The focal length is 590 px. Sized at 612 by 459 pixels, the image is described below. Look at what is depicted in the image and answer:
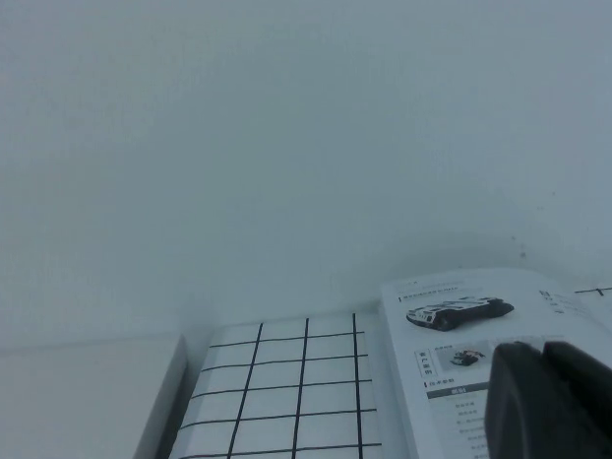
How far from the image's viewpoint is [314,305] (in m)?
0.61

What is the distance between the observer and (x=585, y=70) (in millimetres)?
520

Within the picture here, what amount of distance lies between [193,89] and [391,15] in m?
0.18

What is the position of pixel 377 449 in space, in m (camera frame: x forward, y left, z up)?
(0.417, -0.050, -0.154)

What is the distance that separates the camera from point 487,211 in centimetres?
57.0

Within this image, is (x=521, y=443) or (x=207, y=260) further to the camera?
(x=207, y=260)

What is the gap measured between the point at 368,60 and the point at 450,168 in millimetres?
125

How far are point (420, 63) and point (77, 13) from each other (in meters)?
0.30

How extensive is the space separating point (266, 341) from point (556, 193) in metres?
0.31

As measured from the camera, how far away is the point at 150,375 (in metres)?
0.56

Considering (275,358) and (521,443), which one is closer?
(521,443)

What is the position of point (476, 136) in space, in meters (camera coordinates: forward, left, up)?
(0.543, -0.155, 0.084)

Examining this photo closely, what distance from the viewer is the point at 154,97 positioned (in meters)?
0.53

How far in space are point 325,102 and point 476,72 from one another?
5.25 inches

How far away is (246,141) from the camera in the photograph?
547 millimetres

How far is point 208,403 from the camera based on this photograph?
1.640ft

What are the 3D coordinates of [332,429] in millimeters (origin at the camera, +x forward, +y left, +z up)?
(445, -20, -150)

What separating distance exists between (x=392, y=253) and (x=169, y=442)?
0.884 feet

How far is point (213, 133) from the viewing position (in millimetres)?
545

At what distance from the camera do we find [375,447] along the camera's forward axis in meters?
0.42
